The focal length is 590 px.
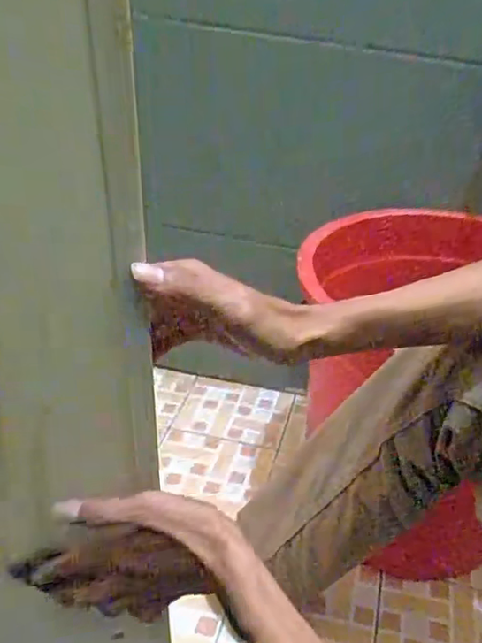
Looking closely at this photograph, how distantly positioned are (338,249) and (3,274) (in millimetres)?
623

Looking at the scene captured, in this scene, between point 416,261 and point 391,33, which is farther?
point 416,261

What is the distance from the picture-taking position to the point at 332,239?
2.899ft

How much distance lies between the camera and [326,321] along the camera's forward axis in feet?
1.286

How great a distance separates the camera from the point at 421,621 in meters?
0.763

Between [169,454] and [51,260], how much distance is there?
0.720m

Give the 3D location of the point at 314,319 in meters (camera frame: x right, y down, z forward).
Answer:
(0.049, 0.000, 0.388)

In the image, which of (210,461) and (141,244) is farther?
(210,461)

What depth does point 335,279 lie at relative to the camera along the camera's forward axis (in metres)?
0.939

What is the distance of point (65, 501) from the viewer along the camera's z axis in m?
0.411

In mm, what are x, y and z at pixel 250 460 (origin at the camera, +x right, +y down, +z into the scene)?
(18, 251, 1032)

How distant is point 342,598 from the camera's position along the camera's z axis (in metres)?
0.797

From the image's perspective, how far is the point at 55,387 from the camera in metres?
0.385

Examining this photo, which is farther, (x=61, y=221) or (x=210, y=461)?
(x=210, y=461)

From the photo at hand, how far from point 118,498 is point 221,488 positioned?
1.945 feet

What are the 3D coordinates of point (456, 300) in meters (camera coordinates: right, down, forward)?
(0.155, -0.015, 0.414)

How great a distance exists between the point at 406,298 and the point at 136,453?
21.8 centimetres

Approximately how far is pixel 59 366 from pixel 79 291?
0.050 m

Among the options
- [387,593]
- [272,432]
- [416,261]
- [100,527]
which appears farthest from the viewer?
[272,432]

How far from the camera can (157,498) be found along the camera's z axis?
407 mm

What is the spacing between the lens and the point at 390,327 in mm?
411

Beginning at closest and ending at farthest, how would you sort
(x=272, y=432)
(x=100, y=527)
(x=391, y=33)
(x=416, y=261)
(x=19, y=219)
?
(x=19, y=219) < (x=100, y=527) < (x=391, y=33) < (x=416, y=261) < (x=272, y=432)

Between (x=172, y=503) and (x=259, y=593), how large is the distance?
8.7 centimetres
